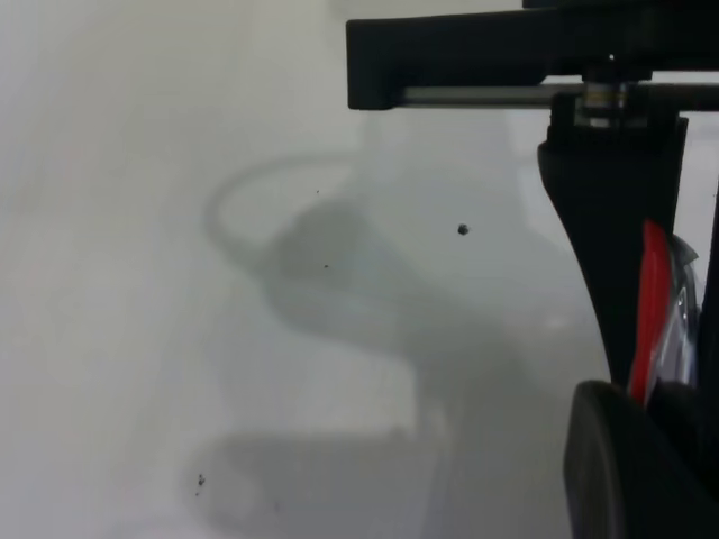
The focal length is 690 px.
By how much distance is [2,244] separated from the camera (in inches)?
10.18

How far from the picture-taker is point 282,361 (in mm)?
261

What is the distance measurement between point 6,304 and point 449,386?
0.167m

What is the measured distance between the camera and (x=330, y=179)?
0.283m

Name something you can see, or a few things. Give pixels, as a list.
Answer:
- red strip [651,316]

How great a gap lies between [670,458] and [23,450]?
219 millimetres

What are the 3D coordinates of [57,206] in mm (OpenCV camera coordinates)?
(-118, -27, 265)

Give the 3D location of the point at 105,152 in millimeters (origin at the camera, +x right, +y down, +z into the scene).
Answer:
(-103, -50, 274)

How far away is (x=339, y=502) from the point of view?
24.9 centimetres

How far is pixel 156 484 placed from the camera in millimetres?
244

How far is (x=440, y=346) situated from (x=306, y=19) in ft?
0.504

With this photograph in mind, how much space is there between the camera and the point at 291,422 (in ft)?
0.837

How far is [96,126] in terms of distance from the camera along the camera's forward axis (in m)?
0.276

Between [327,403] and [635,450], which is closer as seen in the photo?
[635,450]

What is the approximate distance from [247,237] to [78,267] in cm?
6.4

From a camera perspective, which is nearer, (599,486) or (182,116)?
(599,486)

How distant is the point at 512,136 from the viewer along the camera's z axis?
0.297 metres
